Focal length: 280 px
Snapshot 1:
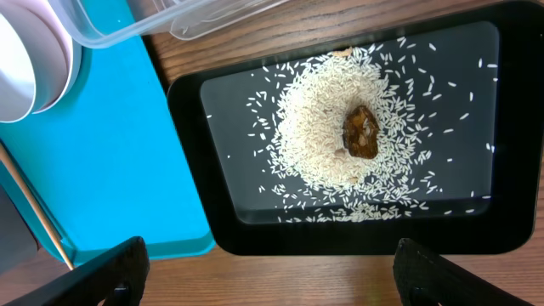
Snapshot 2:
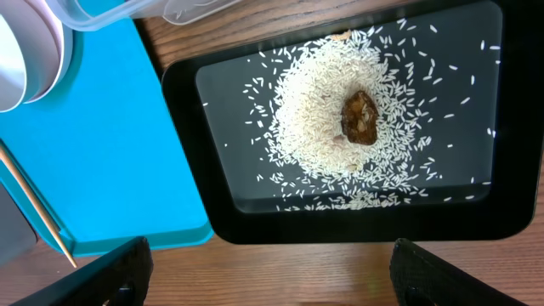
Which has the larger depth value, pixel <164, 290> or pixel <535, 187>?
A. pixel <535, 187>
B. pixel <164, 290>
B
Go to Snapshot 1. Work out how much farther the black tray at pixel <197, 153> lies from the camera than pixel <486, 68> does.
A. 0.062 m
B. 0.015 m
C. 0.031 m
A
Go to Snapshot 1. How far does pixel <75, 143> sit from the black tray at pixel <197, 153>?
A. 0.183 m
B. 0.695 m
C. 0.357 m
A
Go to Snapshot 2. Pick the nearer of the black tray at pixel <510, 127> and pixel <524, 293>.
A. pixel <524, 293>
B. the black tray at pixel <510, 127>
B
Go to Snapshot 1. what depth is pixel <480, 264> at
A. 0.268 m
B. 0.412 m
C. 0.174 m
A
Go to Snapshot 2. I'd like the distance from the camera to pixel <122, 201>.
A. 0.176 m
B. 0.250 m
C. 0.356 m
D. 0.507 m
C
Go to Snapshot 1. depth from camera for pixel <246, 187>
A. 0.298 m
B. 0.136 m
A
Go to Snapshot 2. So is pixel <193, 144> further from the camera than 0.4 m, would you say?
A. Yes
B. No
B
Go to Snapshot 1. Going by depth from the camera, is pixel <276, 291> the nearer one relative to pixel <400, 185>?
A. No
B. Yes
A
